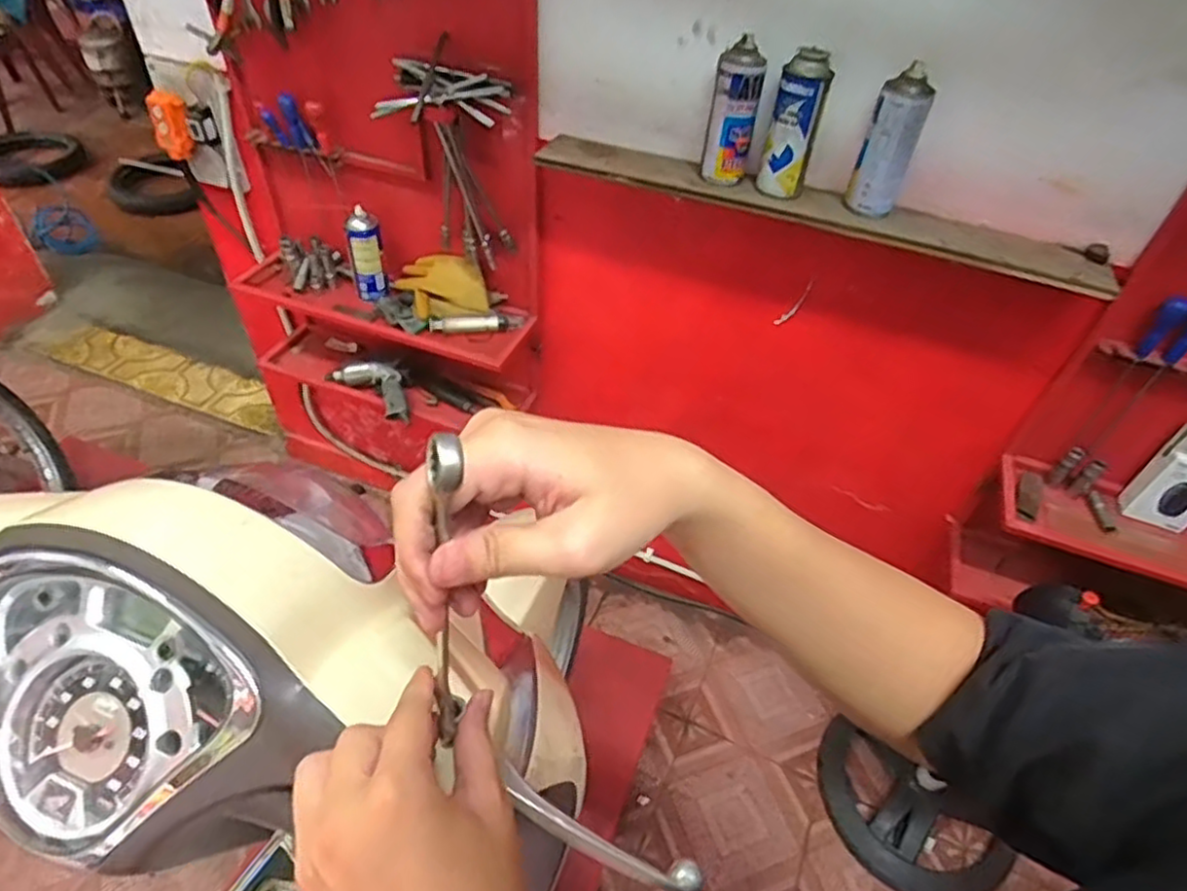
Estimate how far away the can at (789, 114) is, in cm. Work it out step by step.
Edge pixels: (815, 46), (772, 197)
True size: about 21.0 cm
Apparent size = sqrt((815 - 772)^2 + (197 - 46)^2) = 157 px
Focal length: about 690 px
Depth = focal length * true size / apparent size = 690 * 21.0 / 157 = 92.3 cm
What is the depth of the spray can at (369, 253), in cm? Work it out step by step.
Edge pixels: (358, 204), (375, 302)
True size: about 18.9 cm
Apparent size = sqrt((375 - 358)^2 + (302 - 204)^2) = 99 px
Depth = focal length * true size / apparent size = 690 * 18.9 / 99 = 131.7 cm
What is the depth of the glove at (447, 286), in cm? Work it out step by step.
Edge pixels: (393, 286), (486, 286)
True size: about 17.7 cm
Apparent size = 486 - 393 = 93 px
Depth = focal length * true size / apparent size = 690 * 17.7 / 93 = 131.3 cm
